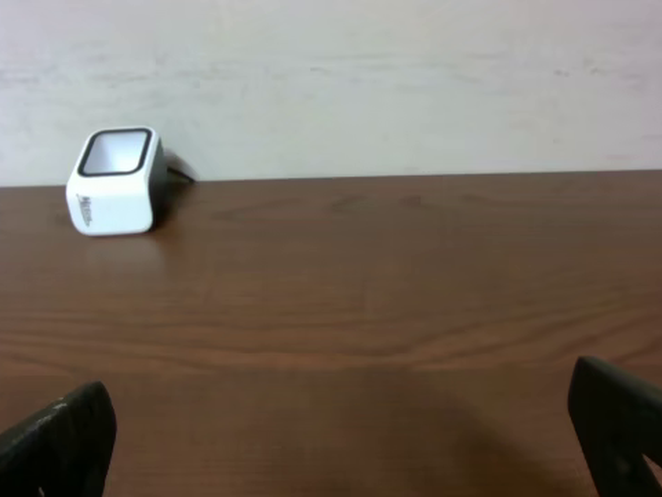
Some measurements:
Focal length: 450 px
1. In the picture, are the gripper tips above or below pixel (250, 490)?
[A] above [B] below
A
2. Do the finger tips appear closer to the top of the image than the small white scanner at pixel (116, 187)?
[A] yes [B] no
B
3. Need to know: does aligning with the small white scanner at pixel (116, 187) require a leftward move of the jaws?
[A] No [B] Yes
B
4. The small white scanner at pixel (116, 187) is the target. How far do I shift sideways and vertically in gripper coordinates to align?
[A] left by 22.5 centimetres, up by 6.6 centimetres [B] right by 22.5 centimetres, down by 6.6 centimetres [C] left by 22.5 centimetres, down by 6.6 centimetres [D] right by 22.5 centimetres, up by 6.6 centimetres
C
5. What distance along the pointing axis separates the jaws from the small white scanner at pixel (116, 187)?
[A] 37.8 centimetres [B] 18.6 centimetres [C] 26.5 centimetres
A
